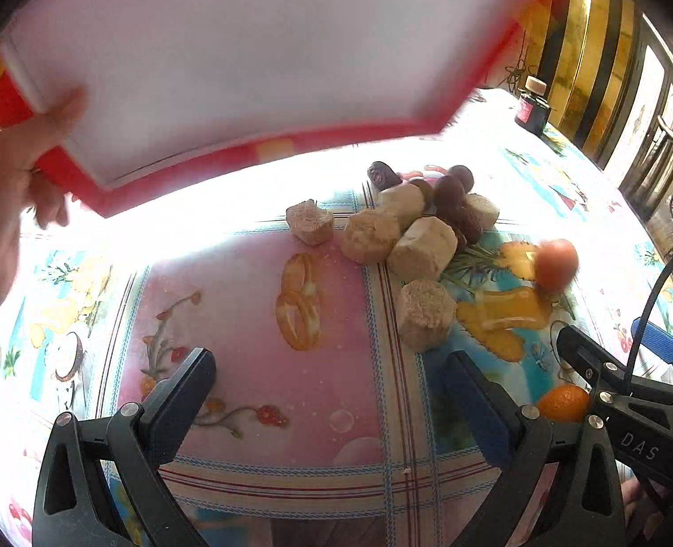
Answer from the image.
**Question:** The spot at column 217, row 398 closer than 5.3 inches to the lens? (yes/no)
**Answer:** Yes

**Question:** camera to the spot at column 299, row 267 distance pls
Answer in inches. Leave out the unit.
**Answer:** 5.6

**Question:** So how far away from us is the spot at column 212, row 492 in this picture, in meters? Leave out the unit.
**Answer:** 0.076

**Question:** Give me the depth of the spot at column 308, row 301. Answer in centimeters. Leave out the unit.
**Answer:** 13.1

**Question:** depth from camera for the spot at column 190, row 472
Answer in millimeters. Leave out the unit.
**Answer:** 79

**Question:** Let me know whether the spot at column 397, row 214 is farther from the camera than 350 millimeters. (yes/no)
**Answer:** No

